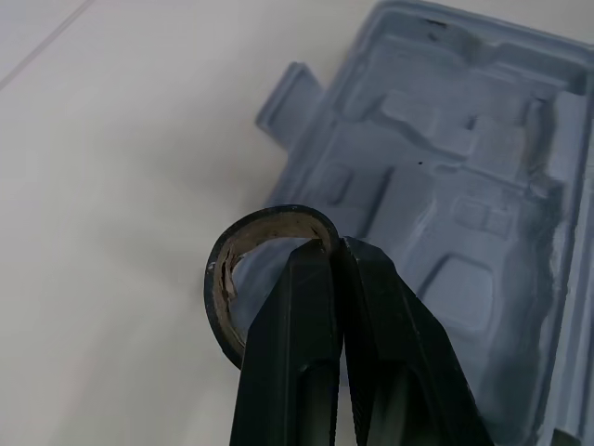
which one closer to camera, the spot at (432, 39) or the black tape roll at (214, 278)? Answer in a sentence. Measured from the camera, the closer of the spot at (432, 39) and the black tape roll at (214, 278) is the black tape roll at (214, 278).
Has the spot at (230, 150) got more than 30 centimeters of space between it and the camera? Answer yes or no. No
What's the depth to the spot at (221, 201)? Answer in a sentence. The distance from the camera to the spot at (221, 201) is 17.1 centimeters.
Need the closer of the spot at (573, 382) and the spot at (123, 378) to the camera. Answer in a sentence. In this photo, of the spot at (573, 382) and the spot at (123, 378), the one closer to the camera is the spot at (573, 382).
